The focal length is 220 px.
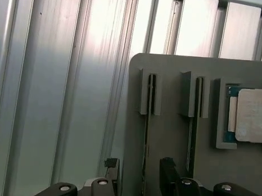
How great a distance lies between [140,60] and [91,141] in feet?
0.271

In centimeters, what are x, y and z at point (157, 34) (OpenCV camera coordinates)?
(2.3, -5.6, 19.5)

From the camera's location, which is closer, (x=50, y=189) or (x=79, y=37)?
(x=50, y=189)

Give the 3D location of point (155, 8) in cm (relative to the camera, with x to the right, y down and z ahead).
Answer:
(2.2, -7.9, 19.5)

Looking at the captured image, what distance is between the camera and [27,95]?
19.1 centimetres

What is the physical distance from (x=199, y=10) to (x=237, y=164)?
0.458 ft

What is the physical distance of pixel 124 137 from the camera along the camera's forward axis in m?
0.195

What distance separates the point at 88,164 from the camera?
19.5 centimetres

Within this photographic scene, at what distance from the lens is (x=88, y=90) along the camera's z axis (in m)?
0.194

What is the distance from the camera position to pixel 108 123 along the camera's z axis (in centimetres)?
19.5

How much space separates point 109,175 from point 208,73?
12.1 cm

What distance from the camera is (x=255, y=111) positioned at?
0.178 m

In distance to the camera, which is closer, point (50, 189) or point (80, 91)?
point (50, 189)

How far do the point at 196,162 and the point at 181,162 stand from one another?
13mm

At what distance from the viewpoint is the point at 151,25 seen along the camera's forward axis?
19.6 cm

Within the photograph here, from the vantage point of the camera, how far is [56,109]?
0.193m

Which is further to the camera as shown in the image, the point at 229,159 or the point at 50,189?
the point at 229,159
